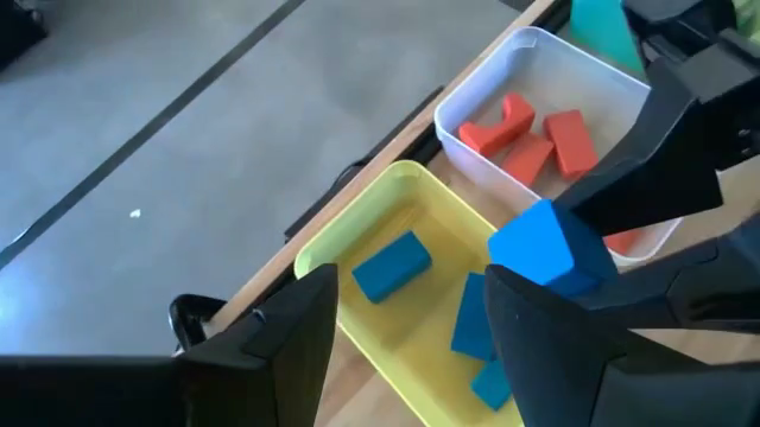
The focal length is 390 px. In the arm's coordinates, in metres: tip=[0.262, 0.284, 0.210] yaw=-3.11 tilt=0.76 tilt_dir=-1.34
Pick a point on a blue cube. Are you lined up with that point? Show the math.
Blue cube: at (394, 266)
Going straight down, the gripper lands at: (449, 343)
Error right in the image ≈ -0.038 m
Error up in the image ≈ 0.057 m
Image right, in the arm's axes = (cos(yaw), sin(yaw)) = (cos(-3.11), sin(-3.11)) = (-1.000, -0.032)
Image up, in the arm's axes = (-sin(yaw), cos(yaw)) = (0.032, -1.000)
Move = error right × image right + error up × image up = -0.038 × (-1.000, -0.032) + 0.057 × (0.032, -1.000) = (0.040, -0.056) m
Goal = tip + move = (0.262, 0.284) + (0.040, -0.056) = (0.302, 0.228) m
Distance to move = √(0.040² + (-0.056)²) = 0.069 m
Lined up (within 0.02 m)? 0.069 ≥ 0.02, so no
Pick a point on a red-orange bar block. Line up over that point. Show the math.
Red-orange bar block: at (565, 129)
Going straight down, the gripper lands at: (449, 343)
Error right in the image ≈ 0.115 m
Error up in the image ≈ 0.174 m
Image right, in the arm's axes = (cos(yaw), sin(yaw)) = (cos(-3.11), sin(-3.11)) = (-1.000, -0.032)
Image up, in the arm's axes = (-sin(yaw), cos(yaw)) = (0.032, -1.000)
Move = error right × image right + error up × image up = 0.115 × (-1.000, -0.032) + 0.174 × (0.032, -1.000) = (-0.109, -0.178) m
Goal = tip + move = (0.262, 0.284) + (-0.109, -0.178) = (0.153, 0.106) m
Distance to move = √((-0.109)² + (-0.178)²) = 0.209 m
Lined up already (within 0.02 m)? 0.209 ≥ 0.02, so no
